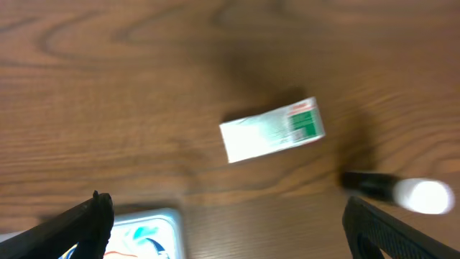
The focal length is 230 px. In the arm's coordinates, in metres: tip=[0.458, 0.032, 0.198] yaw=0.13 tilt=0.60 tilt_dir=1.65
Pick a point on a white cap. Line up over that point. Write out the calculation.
White cap: at (422, 194)
Going straight down, the gripper lands at: (222, 183)
Offset right in the image ≈ 0.172 m
Offset up in the image ≈ -0.002 m
Image right, in the arm's axes = (cos(yaw), sin(yaw)) = (cos(0.13), sin(0.13)) = (0.992, 0.130)
Image up, in the arm's axes = (-sin(yaw), cos(yaw)) = (-0.130, 0.992)
Move = offset right × image right + offset up × image up = 0.172 × (0.992, 0.130) + (-0.002) × (-0.130, 0.992) = (0.171, 0.020) m
Target = tip + move = (0.458, 0.032) + (0.171, 0.020) = (0.629, 0.052) m
Length of the move = √(0.171² + 0.020²) = 0.172 m
Lined up before moving (within 0.02 m)? 0.172 ≥ 0.02, so no
